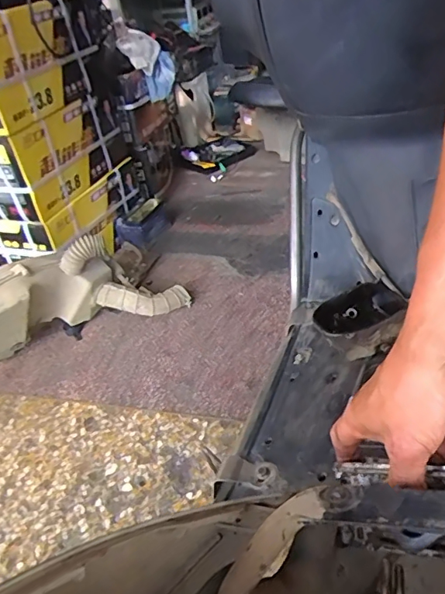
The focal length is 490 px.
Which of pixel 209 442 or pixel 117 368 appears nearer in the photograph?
pixel 209 442

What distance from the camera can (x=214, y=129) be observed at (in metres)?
1.98

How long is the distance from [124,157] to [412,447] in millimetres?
1191

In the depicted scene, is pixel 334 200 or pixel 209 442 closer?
pixel 334 200

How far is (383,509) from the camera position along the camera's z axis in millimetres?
284

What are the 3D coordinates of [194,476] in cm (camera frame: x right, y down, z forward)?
(-4.4, 29.4, 81.0)

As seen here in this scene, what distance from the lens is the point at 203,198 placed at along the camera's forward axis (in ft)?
5.14

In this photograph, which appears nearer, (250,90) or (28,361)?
(28,361)

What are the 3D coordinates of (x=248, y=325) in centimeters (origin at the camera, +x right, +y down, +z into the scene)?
(6.0, 6.2, 107.5)

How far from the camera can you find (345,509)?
292 millimetres

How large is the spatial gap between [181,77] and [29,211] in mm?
893

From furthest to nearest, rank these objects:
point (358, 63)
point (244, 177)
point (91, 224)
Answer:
point (244, 177) > point (91, 224) > point (358, 63)

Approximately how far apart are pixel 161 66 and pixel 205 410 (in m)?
0.99

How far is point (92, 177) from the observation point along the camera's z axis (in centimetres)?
122.0

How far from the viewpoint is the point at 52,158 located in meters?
1.10

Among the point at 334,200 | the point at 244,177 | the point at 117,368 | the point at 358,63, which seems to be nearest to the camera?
the point at 358,63

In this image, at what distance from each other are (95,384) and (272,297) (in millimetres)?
429

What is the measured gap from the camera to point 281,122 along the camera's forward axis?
5.210 feet

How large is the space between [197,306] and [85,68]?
0.60 metres

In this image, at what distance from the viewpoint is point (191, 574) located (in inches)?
14.27

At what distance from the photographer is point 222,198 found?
154.4 cm

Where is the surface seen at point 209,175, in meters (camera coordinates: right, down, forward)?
(-0.040, -0.415, 1.663)

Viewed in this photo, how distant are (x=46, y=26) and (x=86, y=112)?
0.19 meters
